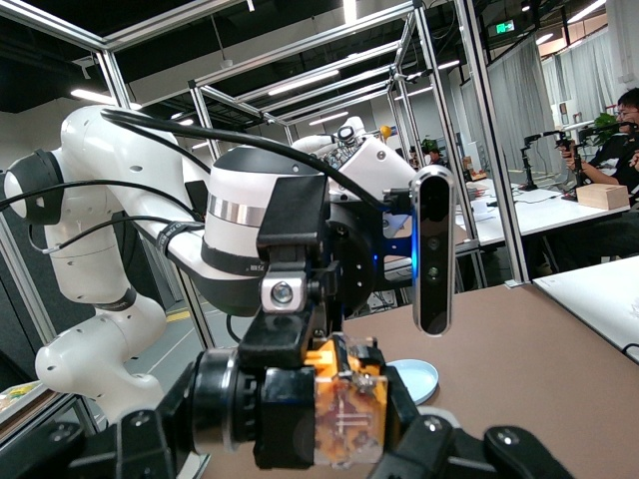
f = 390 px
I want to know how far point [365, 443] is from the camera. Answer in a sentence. The camera depth at point [365, 443] is 5.0 inches.
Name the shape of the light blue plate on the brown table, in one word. Round
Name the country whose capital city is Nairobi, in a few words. Kenya, in East Africa
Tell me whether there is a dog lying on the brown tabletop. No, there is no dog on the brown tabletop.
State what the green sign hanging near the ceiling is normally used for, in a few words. Showing the way out
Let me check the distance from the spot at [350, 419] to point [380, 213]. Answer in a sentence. A straight line from the spot at [350, 419] to point [380, 213] would be 5.9 inches long.
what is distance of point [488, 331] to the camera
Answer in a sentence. From where the picture was taken, point [488, 331] is about 41.5 inches away.
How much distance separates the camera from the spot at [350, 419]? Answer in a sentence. The spot at [350, 419] appears at a camera distance of 5.0 inches.
